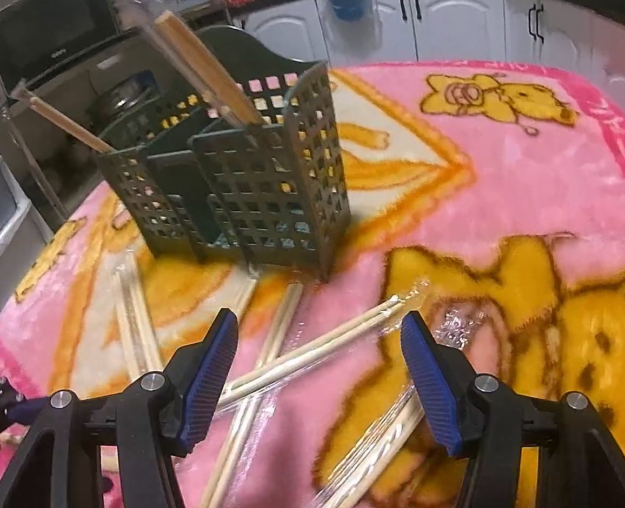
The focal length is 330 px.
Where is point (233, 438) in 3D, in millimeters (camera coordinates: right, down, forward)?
(-43, 99, 155)

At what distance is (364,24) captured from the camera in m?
1.188

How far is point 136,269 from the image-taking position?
0.273 meters

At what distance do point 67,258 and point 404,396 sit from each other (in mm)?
401

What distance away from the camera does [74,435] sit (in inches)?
2.12

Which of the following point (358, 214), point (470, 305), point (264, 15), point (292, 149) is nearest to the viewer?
point (292, 149)

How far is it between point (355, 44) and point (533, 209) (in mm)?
1395

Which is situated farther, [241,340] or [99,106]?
[99,106]

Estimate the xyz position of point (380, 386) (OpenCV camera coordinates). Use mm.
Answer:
(35, 70, 163)

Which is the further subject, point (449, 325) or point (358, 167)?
point (358, 167)

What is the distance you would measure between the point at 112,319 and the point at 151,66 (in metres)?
1.601

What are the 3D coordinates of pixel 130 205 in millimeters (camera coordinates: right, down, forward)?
(-153, -39, 246)

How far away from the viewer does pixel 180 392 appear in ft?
0.246

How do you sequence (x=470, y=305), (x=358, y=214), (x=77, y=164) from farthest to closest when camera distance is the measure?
1. (x=77, y=164)
2. (x=358, y=214)
3. (x=470, y=305)

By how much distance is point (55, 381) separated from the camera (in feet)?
0.677

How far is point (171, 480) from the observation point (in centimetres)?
5.0

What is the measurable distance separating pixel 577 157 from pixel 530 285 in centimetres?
18.5

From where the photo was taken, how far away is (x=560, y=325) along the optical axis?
152mm

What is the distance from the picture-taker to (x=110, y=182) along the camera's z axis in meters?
0.228

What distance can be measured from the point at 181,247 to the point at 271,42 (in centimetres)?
149.6

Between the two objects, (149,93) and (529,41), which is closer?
(529,41)

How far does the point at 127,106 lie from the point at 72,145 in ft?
0.863

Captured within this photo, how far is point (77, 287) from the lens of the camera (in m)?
0.286
